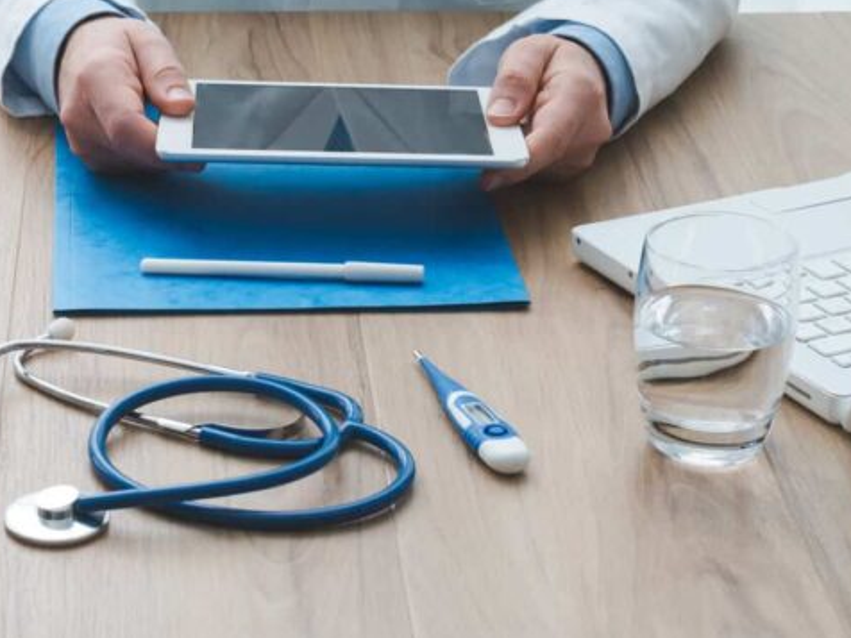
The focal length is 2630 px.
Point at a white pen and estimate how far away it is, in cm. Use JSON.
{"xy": [286, 267], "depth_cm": 126.3}
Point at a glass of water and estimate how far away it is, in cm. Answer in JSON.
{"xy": [714, 333], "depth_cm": 113.5}
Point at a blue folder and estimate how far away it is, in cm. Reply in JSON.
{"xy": [276, 235], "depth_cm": 130.6}
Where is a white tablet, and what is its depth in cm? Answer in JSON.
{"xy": [342, 127], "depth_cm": 134.5}
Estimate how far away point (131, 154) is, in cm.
134.1
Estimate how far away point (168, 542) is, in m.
1.069
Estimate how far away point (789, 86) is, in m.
1.503
